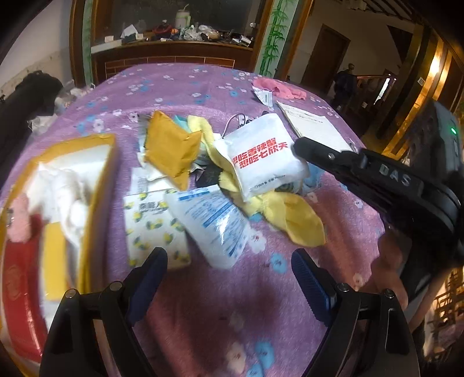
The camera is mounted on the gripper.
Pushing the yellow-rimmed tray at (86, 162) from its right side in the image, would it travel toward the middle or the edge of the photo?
The edge
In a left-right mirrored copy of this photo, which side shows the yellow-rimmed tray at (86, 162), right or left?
Right
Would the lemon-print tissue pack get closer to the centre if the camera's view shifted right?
No
